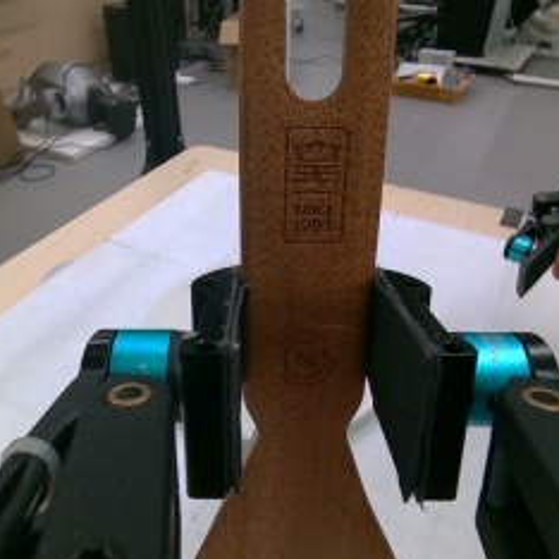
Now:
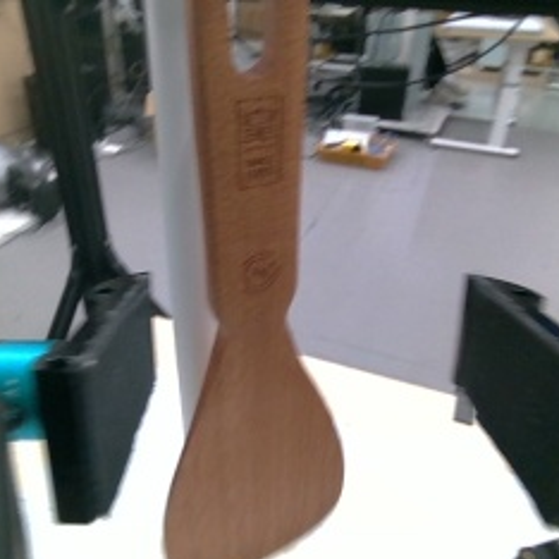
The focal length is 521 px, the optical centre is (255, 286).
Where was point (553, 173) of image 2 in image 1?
out of view
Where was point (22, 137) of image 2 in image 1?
[101, 68]
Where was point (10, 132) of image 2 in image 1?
[90, 62]
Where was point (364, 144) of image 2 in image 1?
[439, 77]
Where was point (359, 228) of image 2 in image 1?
[427, 155]
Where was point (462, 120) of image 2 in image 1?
[548, 58]
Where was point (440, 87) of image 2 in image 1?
[527, 25]
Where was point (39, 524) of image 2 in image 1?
[125, 257]
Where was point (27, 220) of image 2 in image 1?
[104, 138]
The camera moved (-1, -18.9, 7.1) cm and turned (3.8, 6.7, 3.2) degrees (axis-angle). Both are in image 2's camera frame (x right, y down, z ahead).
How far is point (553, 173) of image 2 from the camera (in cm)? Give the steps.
Match in image 1: out of view, so can't triangulate
Depth by eye ~ 277.0 cm
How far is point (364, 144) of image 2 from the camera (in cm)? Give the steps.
Match in image 1: (439, 77)
Lens distortion: small
With the camera's turn undone = (439, 77) rotated by (-3.8, -6.7, -3.2) degrees = (359, 114)
Parallax in y = 114 - 144 = -30 px
Pixels from centre = 114 - 286 = -172 px
Depth = (focal length * move down - pixels from centre * move ahead) / parallax = (521 * (-18.9) - (-172) * 7.1) / (-30) = (-9846.9 - (-1221.2)) / (-30) = -8625.7 / (-30) = 287.5 cm
